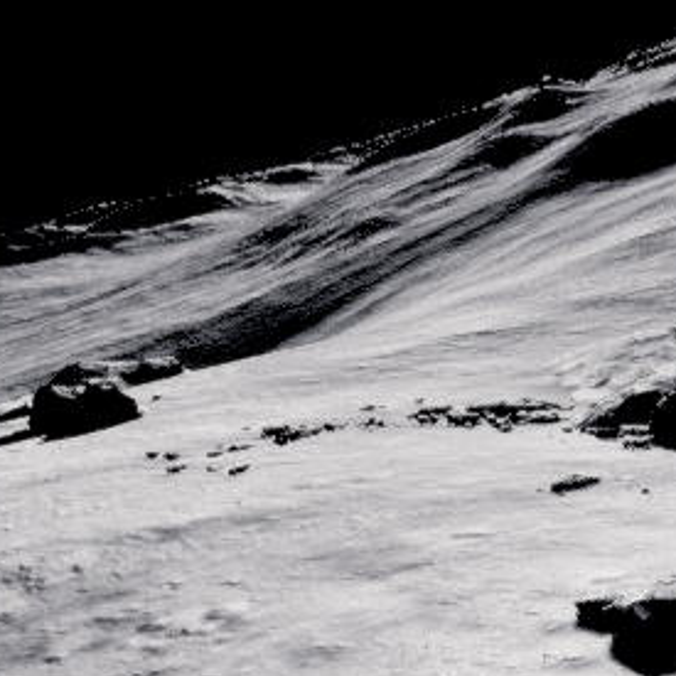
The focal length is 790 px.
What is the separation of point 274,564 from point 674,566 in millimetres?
7536

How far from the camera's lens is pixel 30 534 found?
2091 cm

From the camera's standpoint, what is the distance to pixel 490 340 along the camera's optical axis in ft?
166

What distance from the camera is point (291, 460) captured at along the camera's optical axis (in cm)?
2459

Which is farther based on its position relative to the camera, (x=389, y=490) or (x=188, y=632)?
(x=389, y=490)

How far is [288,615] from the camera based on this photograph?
1186 cm

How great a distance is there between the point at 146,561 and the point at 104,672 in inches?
191

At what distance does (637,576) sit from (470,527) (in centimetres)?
463

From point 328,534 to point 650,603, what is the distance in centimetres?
853

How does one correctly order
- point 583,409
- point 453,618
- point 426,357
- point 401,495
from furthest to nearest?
point 426,357, point 583,409, point 401,495, point 453,618

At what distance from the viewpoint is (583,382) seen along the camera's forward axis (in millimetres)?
33967

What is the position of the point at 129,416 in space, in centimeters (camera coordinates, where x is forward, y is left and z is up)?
(4424, 1137, -474)

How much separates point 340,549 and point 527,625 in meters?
5.73

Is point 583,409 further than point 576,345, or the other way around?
point 576,345

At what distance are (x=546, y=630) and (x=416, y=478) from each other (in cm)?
1042

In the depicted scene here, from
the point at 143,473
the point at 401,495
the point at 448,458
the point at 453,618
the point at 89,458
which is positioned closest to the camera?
the point at 453,618

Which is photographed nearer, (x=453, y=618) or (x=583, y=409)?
(x=453, y=618)

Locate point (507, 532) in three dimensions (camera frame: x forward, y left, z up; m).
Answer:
(13.25, -3.00, -3.47)

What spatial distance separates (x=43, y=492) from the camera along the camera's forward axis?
2601cm

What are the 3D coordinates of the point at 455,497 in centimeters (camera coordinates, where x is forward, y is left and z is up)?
(1653, -259, -355)

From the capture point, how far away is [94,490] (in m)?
24.9

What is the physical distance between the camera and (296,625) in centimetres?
1138

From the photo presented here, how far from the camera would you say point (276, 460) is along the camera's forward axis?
25019mm
